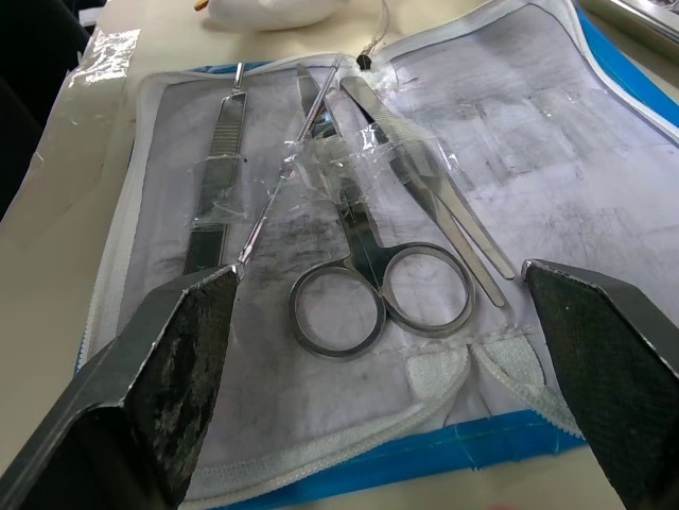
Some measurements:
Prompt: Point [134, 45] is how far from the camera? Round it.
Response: The depth of point [134, 45] is 20 cm.

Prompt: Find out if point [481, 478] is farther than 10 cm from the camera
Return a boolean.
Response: false

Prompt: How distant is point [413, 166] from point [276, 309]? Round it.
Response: A string stretched from point [276, 309] to point [413, 166] would measure 6 cm.

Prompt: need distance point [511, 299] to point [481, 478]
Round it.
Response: The distance from point [511, 299] to point [481, 478] is 4 cm.

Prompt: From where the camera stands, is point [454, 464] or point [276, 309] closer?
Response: The nearer to the camera, of point [454, 464] and point [276, 309], is point [454, 464].

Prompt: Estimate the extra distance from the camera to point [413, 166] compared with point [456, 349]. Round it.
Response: In this image, point [413, 166] is behind point [456, 349] by roughly 3 cm.

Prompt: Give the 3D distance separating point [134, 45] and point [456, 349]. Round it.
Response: Between point [134, 45] and point [456, 349], the distance is 21 cm.

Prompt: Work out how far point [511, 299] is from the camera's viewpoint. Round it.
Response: From the viewpoint of this photo, point [511, 299] is 9 cm away.

